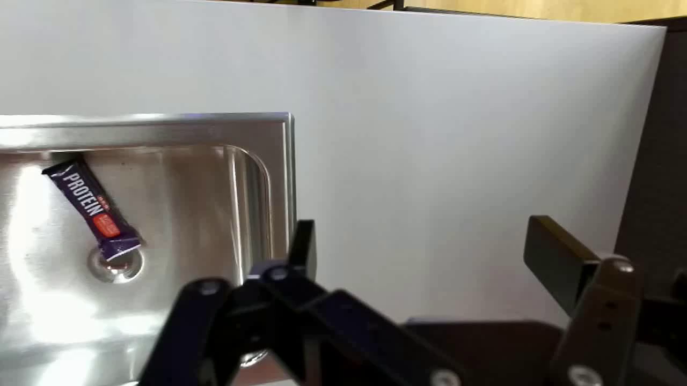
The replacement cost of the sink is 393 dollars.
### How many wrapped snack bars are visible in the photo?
There is one wrapped snack bar visible.

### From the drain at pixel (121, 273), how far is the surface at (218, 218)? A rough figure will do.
0.15 m

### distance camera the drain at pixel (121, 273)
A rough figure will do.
0.55 m

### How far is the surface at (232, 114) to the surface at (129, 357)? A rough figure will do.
0.40 m

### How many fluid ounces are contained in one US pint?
16 US fluid ounces

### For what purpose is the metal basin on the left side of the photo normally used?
It is normally used for washing items such as dishes, food or hands.

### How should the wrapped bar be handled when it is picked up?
It should be grasped gently around its middle so that the bar is not crushed and the wrapper is not torn.

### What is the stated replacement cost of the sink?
The stated replacement cost of the sink is 393 dollars.

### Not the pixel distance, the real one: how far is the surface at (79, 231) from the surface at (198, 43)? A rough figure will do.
0.32 m

